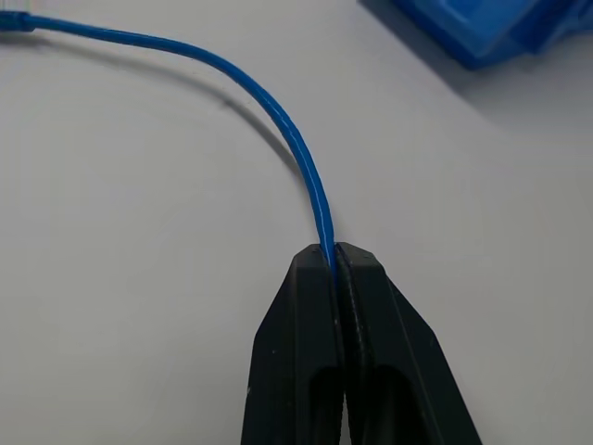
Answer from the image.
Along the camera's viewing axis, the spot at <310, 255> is eighty-six millimetres out.
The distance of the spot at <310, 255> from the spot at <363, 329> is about twenty-five millimetres.
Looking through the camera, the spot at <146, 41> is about one hundred forty-six millimetres away.
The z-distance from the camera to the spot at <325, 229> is ninety-seven millimetres.
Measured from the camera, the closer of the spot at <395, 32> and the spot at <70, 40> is the spot at <70, 40>.
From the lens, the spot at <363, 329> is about sixty-five millimetres away.
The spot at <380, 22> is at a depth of two hundred two millimetres.
